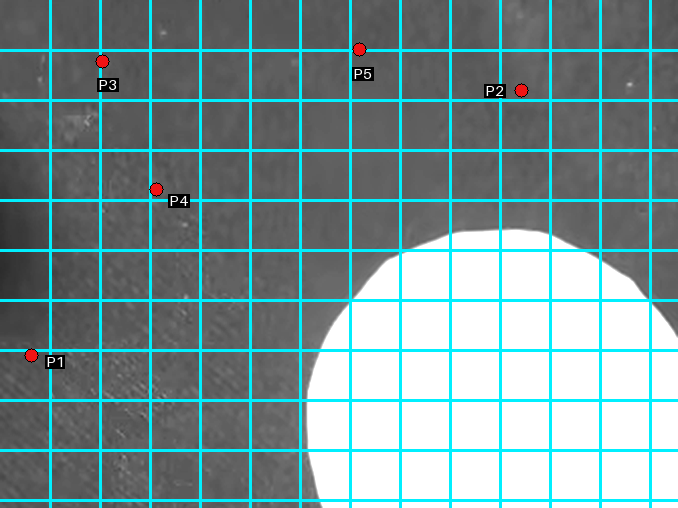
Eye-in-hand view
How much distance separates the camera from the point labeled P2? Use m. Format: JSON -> {"result_m": 0.381}
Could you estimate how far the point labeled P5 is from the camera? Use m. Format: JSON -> {"result_m": 0.381}
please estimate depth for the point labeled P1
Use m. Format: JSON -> {"result_m": 0.344}
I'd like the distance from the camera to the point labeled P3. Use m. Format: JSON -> {"result_m": 0.372}
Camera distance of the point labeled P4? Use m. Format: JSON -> {"result_m": 0.362}
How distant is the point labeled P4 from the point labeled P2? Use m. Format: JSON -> {"result_m": 0.116}
